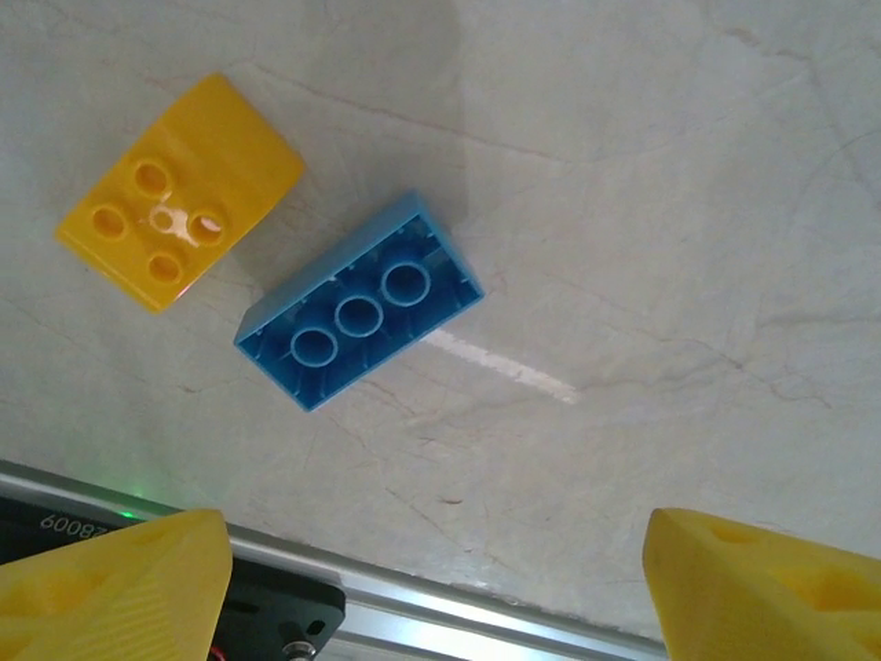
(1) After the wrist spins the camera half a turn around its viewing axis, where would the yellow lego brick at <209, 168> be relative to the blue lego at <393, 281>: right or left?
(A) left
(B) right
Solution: B
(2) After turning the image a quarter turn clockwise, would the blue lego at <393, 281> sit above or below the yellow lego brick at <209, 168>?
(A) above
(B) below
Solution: B
